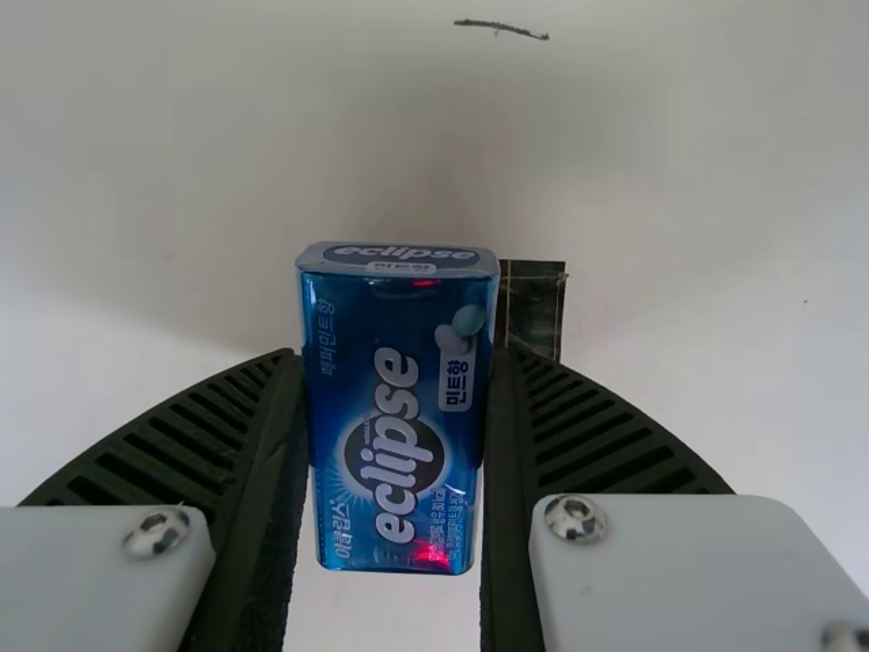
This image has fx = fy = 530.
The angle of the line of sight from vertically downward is 16°.
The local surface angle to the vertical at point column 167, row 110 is 90°.
